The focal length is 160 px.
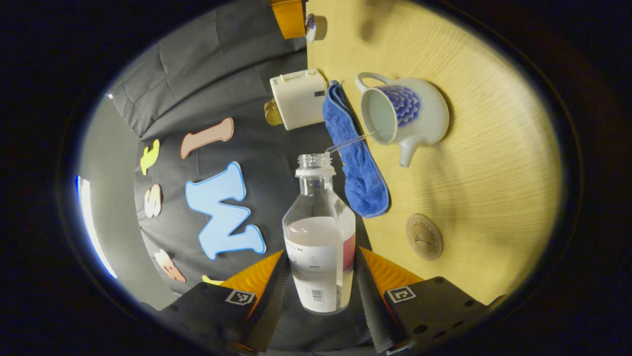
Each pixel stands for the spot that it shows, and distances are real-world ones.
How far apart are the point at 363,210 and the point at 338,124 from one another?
263 mm

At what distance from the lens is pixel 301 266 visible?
0.102 meters

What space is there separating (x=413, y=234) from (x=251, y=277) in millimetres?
286

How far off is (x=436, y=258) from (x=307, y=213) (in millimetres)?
255

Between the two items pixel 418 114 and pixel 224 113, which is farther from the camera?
pixel 224 113

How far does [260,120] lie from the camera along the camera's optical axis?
2.092ft

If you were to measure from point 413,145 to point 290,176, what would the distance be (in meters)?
0.494

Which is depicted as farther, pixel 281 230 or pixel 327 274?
pixel 281 230

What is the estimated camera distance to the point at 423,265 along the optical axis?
0.220 metres

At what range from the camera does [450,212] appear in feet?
0.493

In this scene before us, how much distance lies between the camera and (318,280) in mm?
99

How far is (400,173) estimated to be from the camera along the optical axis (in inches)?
10.03

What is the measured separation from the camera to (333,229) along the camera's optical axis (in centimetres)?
10.2

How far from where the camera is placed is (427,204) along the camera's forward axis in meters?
0.199

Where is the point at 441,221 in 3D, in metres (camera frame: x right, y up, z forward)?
(0.180, -0.069, 0.170)

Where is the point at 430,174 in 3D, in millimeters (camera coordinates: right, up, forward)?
(156, 6, 179)

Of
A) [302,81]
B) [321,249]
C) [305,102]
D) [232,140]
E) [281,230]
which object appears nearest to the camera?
[321,249]

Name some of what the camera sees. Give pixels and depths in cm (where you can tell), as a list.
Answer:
- round coaster (424, 236): 21.2 cm
- white toaster (298, 99): 44.0 cm
- open white teapot (400, 115): 10.4 cm
- clear water bottle (320, 239)
- folded blue towel (357, 158): 38.5 cm
